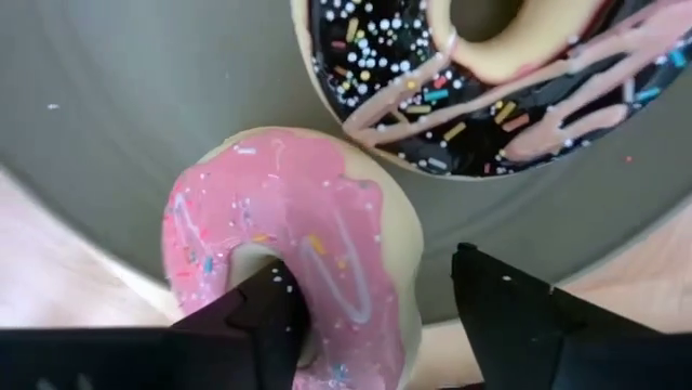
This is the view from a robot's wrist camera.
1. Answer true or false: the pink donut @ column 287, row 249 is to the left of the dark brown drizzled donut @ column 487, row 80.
true
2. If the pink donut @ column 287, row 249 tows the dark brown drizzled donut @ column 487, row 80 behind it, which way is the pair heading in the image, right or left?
left
